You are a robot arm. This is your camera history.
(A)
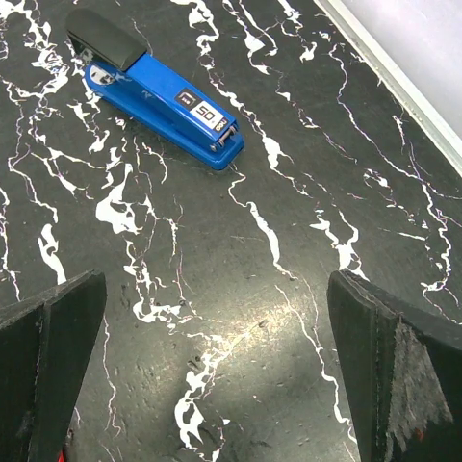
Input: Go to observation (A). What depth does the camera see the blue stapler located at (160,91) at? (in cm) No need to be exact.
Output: 26
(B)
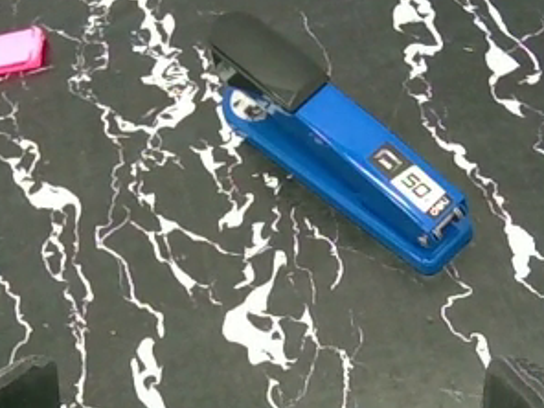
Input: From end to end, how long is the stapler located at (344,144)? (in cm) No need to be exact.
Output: 15
